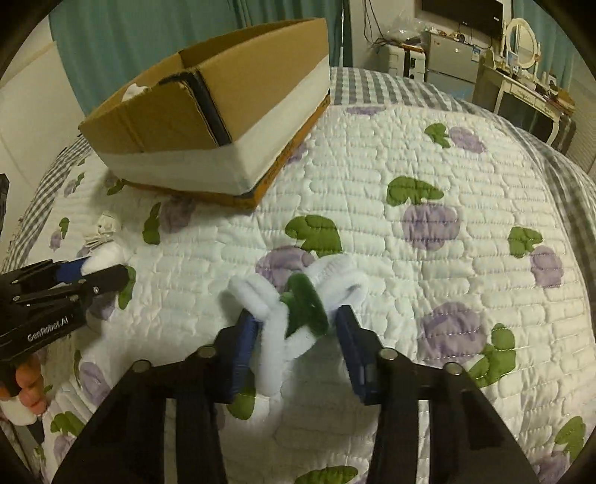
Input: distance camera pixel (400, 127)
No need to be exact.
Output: ~8 inches
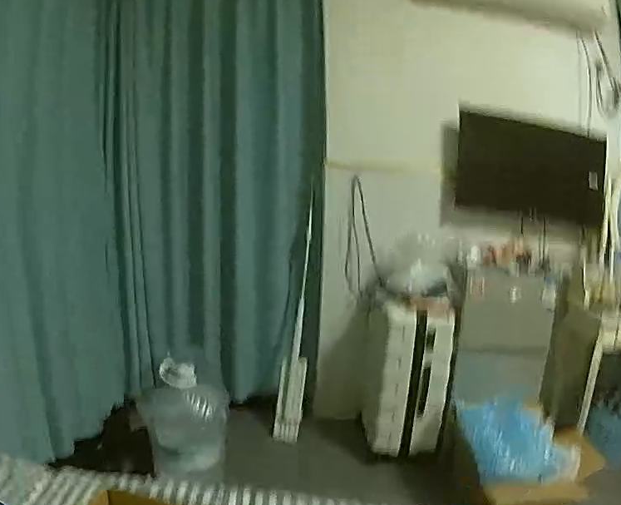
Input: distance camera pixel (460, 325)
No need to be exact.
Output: ~72 inches
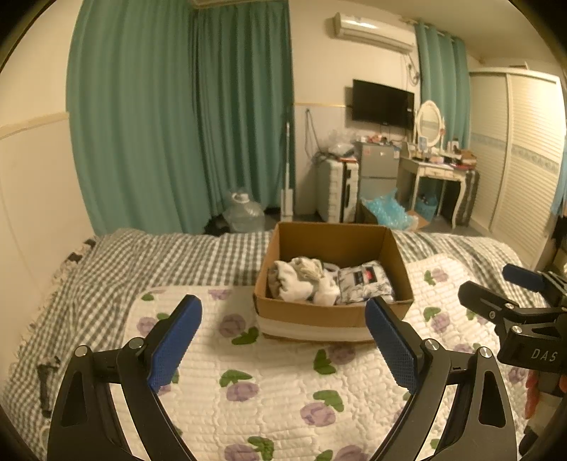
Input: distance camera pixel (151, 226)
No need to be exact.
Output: ~43 inches
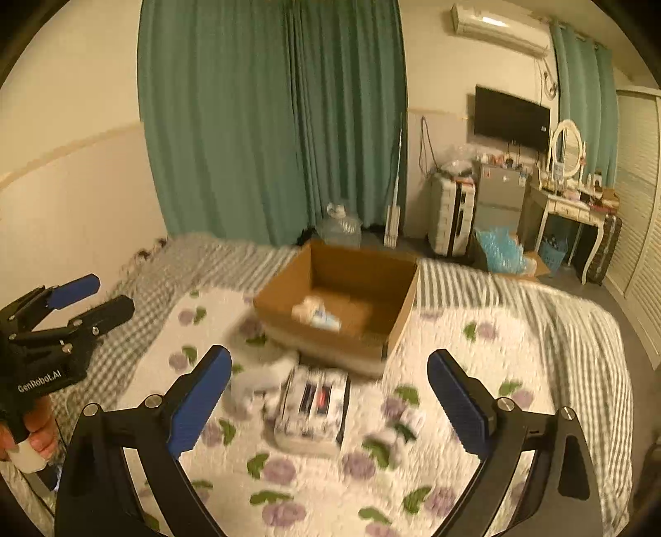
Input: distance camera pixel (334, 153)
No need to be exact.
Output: ~81 inches
